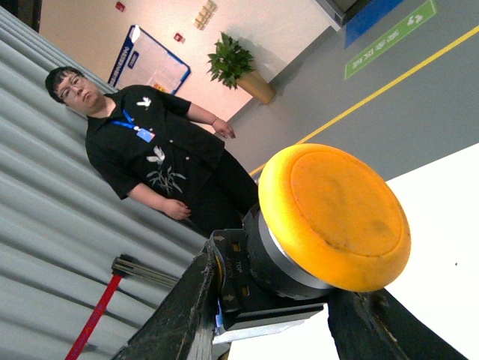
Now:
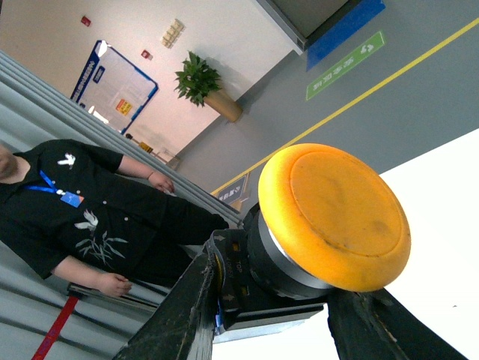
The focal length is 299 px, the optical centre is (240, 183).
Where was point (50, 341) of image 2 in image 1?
[98, 315]
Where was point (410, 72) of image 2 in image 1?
[466, 43]
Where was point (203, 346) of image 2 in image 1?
on the gripper
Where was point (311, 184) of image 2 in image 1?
moved
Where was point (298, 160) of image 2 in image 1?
moved
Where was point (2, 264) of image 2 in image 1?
[54, 242]
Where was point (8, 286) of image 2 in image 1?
[60, 263]
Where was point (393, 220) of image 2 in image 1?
on the gripper
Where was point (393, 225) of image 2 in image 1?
on the gripper
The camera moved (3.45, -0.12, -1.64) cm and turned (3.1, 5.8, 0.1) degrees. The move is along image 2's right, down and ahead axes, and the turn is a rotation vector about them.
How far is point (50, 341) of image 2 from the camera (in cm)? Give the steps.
In image 1: (98, 315)
Lens distortion: small
With the camera's turn undone = (98, 315) rotated by (-3.1, -5.8, -0.1) degrees = (55, 343)
Disparity in x = 55 - 50 = 5 px, too small to triangulate
Estimated depth ≈ 130.4 cm
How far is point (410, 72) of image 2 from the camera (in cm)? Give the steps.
In image 1: (466, 43)
Lens distortion: small
With the camera's turn undone = (466, 43) rotated by (-3.1, -5.8, -0.1) degrees = (417, 70)
Disparity in x = 417 - 410 = 7 px, too small to triangulate
Estimated depth ≈ 182.1 cm
